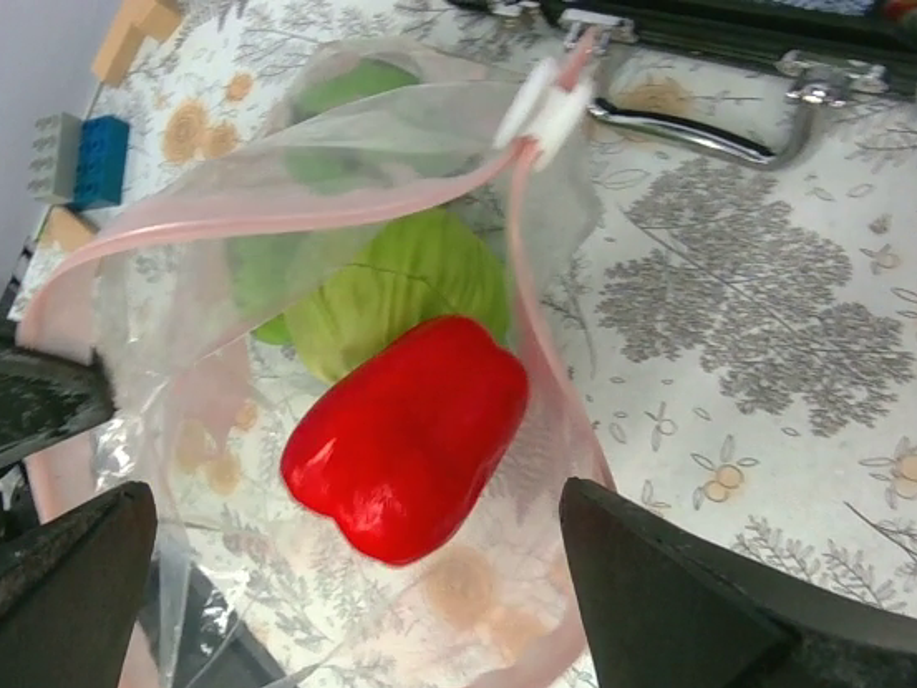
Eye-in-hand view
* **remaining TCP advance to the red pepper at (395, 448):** 5.9 centimeters.
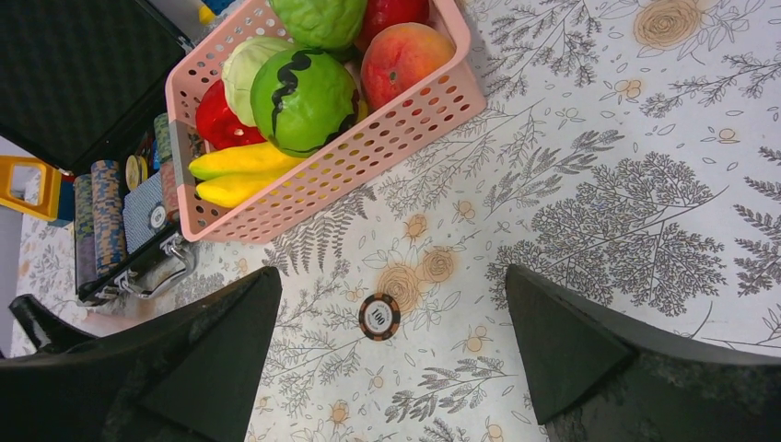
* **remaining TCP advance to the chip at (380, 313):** 7.8 centimeters.
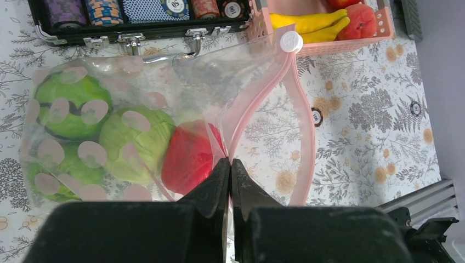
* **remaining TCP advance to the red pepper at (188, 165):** 5.3 centimeters.
